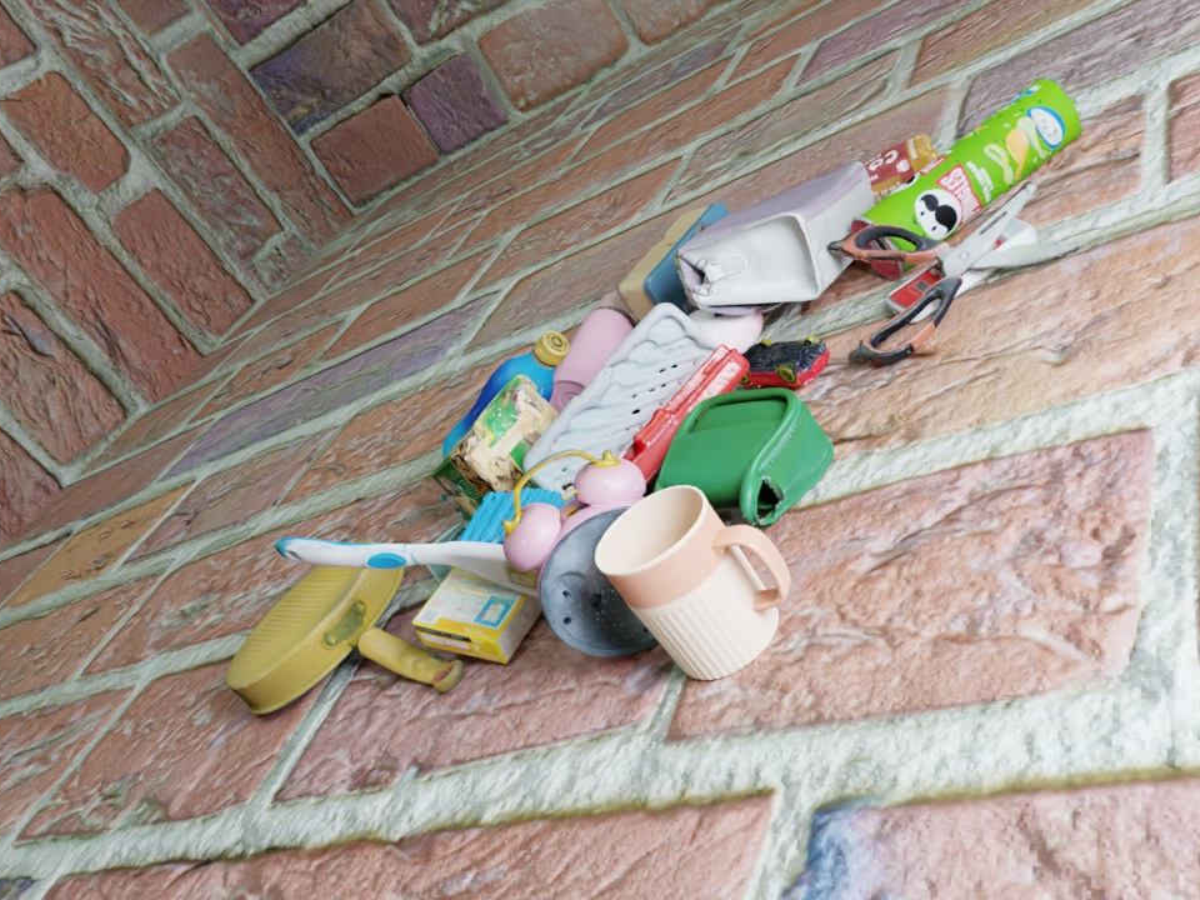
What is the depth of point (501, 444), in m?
1.072
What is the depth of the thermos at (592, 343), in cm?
127.9
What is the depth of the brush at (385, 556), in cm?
94.7
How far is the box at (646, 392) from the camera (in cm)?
99.6
